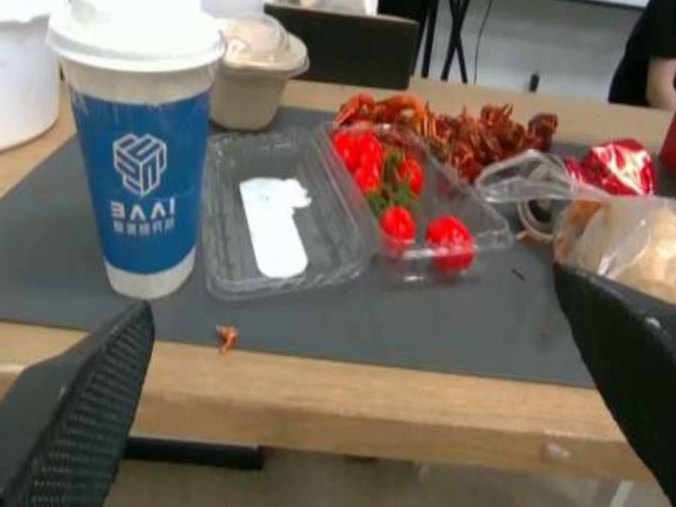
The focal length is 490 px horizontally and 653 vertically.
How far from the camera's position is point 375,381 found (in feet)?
0.870

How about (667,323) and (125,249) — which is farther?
(125,249)

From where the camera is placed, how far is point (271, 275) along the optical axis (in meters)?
0.319

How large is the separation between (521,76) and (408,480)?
227.1cm

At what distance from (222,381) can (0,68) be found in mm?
311

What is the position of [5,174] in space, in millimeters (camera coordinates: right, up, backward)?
(-281, 50, -390)

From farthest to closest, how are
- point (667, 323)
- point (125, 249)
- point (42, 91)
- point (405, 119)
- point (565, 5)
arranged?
point (565, 5), point (405, 119), point (42, 91), point (125, 249), point (667, 323)

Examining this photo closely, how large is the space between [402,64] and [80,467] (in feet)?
2.419

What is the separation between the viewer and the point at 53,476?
0.072 meters

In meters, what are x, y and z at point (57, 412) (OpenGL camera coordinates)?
(-0.045, -0.019, -0.074)

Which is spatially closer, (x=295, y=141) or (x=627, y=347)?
(x=627, y=347)

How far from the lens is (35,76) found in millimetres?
423

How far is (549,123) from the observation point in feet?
2.073

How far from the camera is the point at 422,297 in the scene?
331 mm

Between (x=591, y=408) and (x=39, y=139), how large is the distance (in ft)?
1.595

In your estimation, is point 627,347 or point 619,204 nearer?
point 627,347

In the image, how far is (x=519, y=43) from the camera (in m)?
2.860

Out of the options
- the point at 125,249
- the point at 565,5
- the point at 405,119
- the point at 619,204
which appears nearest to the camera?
the point at 125,249

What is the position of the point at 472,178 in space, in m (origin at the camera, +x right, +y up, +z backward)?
(0.128, 0.054, -0.472)

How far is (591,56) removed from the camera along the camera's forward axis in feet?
9.522

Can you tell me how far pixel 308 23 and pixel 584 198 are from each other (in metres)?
0.465

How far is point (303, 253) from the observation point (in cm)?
34.3

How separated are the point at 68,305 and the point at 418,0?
2442mm
